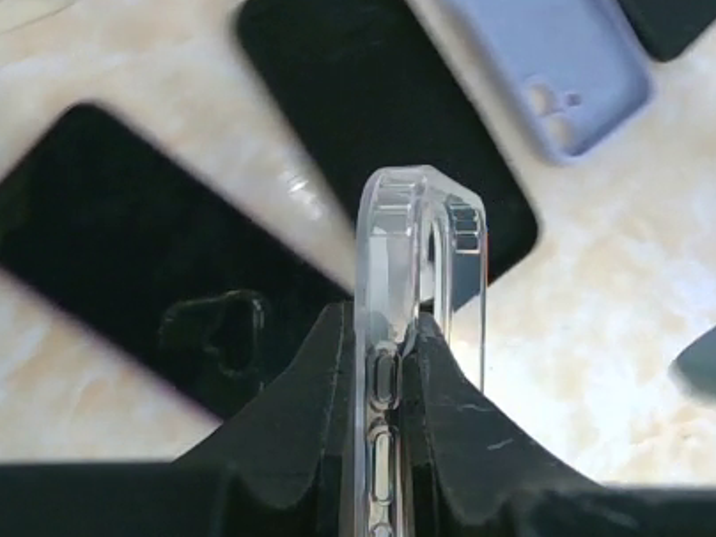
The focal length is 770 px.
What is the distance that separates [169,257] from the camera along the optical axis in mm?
284

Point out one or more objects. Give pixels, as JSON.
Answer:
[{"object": "clear case", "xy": [420, 224]}]

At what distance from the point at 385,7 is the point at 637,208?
6.11 inches

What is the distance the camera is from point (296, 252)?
11.81 inches

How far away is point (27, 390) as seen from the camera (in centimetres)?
27.0

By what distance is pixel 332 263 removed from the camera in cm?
31.2

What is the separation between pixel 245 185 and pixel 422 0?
0.118 metres

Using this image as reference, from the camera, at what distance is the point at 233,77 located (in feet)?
0.999

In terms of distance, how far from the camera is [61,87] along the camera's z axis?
11.09 inches

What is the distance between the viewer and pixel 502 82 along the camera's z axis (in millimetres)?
344

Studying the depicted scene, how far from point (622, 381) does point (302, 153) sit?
18.3 centimetres

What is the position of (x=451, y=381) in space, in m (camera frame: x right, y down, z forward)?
(0.013, 0.015, 0.105)

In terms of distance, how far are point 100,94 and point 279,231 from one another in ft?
0.278

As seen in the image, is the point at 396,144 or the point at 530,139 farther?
the point at 530,139

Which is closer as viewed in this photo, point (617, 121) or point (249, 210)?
point (249, 210)

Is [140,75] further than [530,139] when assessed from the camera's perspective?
No

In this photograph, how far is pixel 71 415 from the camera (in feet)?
0.899

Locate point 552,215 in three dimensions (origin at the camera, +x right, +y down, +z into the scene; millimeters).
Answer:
(90, -25, 351)
